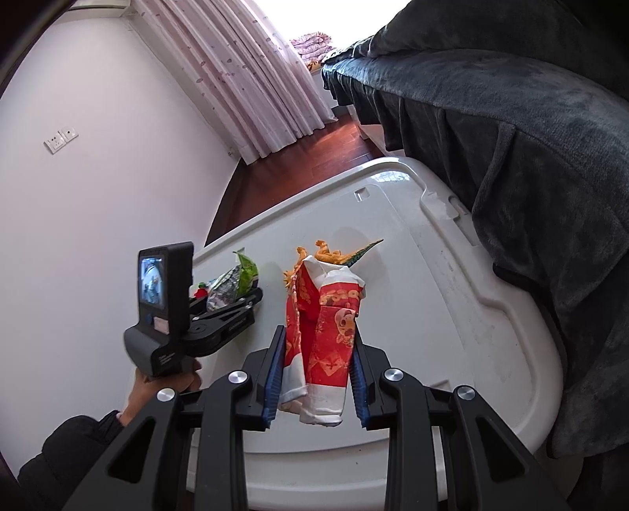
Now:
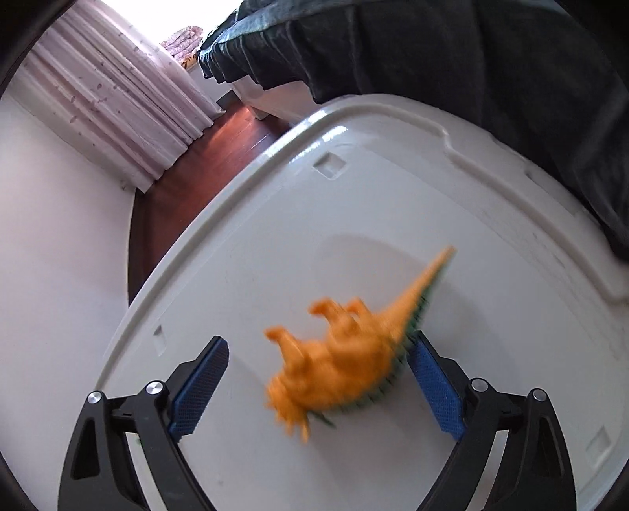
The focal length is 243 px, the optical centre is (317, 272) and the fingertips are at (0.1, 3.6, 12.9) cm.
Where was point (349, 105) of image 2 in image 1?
[392, 161]
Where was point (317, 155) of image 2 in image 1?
[359, 187]
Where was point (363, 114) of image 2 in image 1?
[397, 169]
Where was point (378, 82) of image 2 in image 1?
[414, 149]
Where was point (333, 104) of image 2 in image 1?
[388, 157]
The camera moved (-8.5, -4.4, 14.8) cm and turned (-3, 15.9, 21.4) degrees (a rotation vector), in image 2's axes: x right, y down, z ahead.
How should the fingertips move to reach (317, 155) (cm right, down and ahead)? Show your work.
Match in image 1: (359, 187)
Lens distortion: small
Corrected for the turn = (359, 187) rotated by (3, -15.9, -21.4) degrees = (255, 175)
Parallax in x = 255 - 317 = -62 px
Pixels from centre = 255 - 317 = -62 px
Depth = (focal length * move right - pixels from centre * move ahead) / parallax = (243 * (-8.5) - (-62) * 14.8) / (-62) = (-2065.5 - (-917.6)) / (-62) = -1147.9 / (-62) = 18.5 cm
Right of the camera ~ 0.0 cm
Down from the camera ~ -9.7 cm
From the fingertips = (right, down, depth) - fingertips = (0.0, -9.7, 18.5) - (0.1, 3.6, 12.9) = (-0.1, -13.3, 5.6) cm
Between the fingers? no
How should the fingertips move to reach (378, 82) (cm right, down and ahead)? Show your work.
Match in image 1: (414, 149)
Lens distortion: too large to triangulate
Depth ~ 18.7 cm
Right of the camera ~ 6.3 cm
Down from the camera ~ -19.6 cm
From the fingertips = (right, down, depth) - fingertips = (6.3, -19.6, 18.7) - (0.1, 3.6, 12.9) = (6.2, -23.2, 5.8) cm
Between the fingers? no
